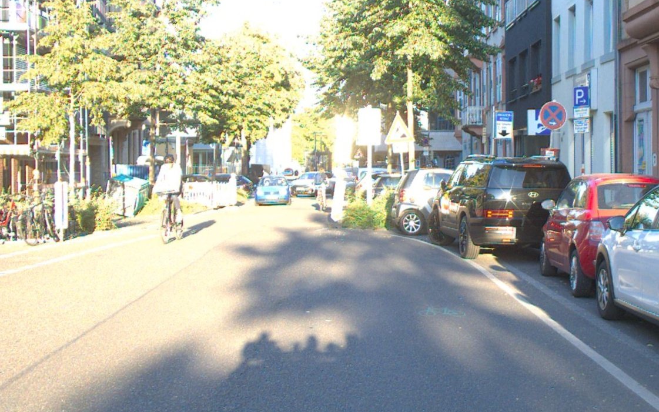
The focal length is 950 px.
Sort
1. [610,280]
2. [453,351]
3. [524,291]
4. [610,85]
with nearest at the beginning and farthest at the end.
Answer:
[453,351] → [610,280] → [524,291] → [610,85]

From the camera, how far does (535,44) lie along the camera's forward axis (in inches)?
1376

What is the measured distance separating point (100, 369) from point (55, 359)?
1.35 ft

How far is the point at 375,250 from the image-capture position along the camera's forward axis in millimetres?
18119

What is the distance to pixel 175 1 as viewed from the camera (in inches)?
1430

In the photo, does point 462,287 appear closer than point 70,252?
Yes

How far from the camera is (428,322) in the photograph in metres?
9.68

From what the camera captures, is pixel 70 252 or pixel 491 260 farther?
pixel 70 252

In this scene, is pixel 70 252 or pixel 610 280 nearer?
pixel 610 280

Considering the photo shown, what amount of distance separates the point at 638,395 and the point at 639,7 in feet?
43.3

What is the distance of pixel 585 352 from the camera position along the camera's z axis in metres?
8.28

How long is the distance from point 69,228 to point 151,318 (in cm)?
1303

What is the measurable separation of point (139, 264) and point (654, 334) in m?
9.58

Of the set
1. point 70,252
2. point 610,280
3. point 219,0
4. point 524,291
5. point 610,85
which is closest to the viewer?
point 610,280

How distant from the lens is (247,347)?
8.47 meters

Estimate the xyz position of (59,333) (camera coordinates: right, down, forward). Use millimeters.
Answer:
(-2566, 1156, 9230)

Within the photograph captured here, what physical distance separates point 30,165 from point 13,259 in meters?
22.1

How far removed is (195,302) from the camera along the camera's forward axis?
37.4 feet

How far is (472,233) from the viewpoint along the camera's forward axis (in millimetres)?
16215

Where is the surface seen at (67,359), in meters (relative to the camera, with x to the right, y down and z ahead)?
(-2.13, 1.19, 7.89)

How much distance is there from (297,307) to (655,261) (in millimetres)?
4143

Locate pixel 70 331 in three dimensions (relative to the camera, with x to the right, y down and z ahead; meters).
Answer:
(-2.51, 1.15, 9.39)

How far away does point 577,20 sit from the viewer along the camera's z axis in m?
28.9
